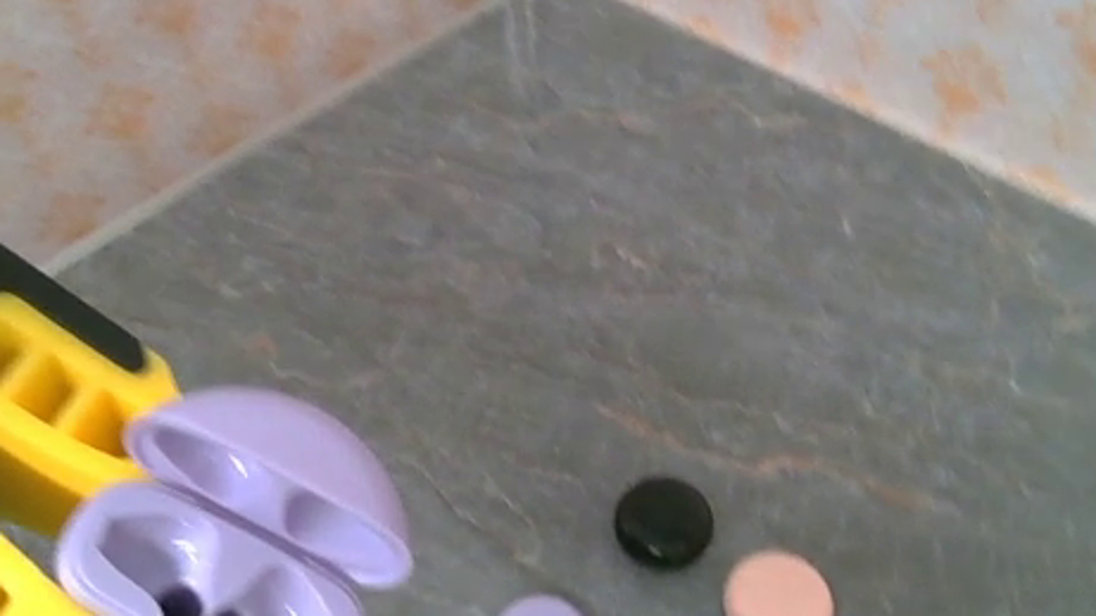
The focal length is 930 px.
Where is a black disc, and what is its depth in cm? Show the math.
Position in the image: (662, 524)
Edges: (614, 523), (714, 523)
Size in the image = 714 − 614 = 100 px
Actual size ≈ 4.9 cm
Distance = focal length × actual size / size in the image = 930 × 4.9 / 100 = 45.6 cm
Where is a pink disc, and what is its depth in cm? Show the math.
Position in the image: (778, 602)
Edges: (723, 591), (832, 613)
Size in the image = √((832 − 723)² + (613 − 591)²) = 111 px
Actual size ≈ 4.9 cm
Distance = focal length × actual size / size in the image = 930 × 4.9 / 111 = 41.1 cm
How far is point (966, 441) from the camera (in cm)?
49.1
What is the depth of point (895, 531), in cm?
46.5
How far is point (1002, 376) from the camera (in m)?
0.51
